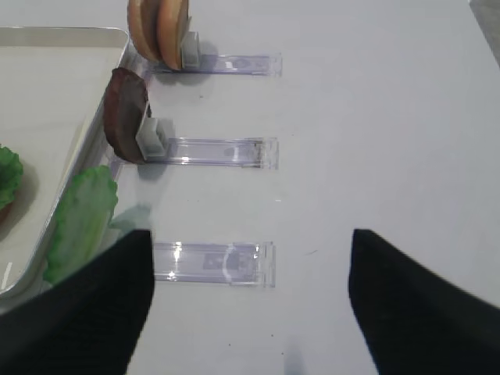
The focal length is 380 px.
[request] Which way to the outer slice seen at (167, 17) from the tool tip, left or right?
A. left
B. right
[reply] A
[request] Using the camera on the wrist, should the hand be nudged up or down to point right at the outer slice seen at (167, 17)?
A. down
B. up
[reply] B
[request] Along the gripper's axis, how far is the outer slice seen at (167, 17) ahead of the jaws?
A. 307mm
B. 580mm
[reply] A
